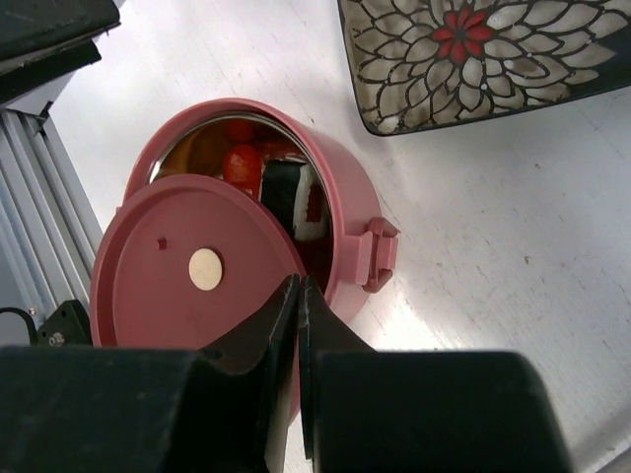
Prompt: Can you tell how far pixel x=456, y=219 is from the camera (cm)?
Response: Around 21.0 centimeters.

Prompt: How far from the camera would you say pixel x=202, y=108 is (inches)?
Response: Around 8.0 inches.

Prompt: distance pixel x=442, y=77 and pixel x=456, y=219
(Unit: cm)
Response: Around 7.5 centimeters.

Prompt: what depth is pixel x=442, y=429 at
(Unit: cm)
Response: Around 3.1 centimeters.

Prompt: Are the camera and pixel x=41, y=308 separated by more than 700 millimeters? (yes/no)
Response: No.

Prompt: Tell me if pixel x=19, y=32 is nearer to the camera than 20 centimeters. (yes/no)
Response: Yes.

